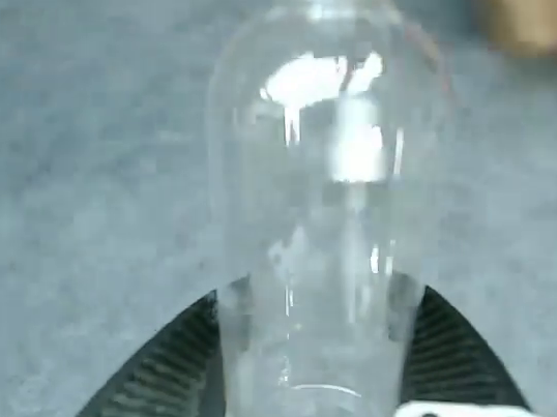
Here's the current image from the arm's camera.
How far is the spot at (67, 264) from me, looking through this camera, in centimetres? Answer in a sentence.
The camera sees the spot at (67, 264) at a depth of 25.7 cm.
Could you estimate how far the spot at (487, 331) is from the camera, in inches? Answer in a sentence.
From the lens, the spot at (487, 331) is about 9.6 in away.
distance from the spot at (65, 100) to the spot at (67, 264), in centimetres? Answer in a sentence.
The spot at (67, 264) lies at a distance from the spot at (65, 100) of about 8.8 cm.
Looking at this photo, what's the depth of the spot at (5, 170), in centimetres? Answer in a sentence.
The spot at (5, 170) lies at roughly 24.3 cm from the camera.
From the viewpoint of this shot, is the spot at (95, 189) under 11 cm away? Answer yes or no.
no
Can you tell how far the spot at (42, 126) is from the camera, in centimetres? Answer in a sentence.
The range from the camera to the spot at (42, 126) is 23.3 cm.
